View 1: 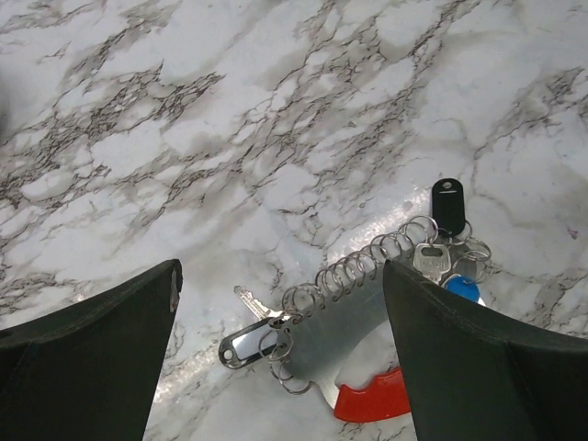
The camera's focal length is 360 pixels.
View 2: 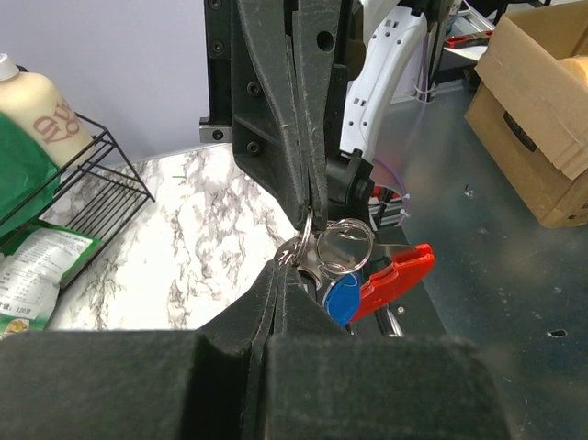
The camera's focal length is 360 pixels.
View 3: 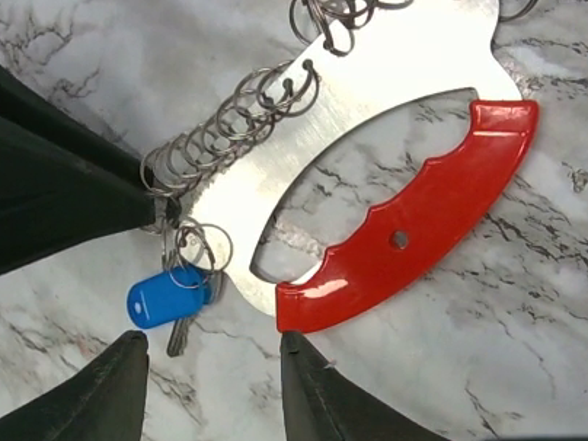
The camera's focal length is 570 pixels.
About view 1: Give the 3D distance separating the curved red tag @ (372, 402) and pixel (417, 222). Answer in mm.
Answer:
Straight line: 125 millimeters.
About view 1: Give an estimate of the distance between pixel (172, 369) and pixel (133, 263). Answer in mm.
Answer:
About 80 millimeters.
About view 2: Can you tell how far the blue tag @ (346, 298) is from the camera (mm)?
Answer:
160 millimeters or so.
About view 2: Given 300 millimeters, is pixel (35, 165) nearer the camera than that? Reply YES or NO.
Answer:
NO.
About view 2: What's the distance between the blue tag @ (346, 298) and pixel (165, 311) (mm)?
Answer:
I get 445 millimeters.
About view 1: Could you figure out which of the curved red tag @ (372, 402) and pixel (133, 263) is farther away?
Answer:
Pixel (133, 263) lies farther out.
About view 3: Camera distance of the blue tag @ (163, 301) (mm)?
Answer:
About 247 millimeters.
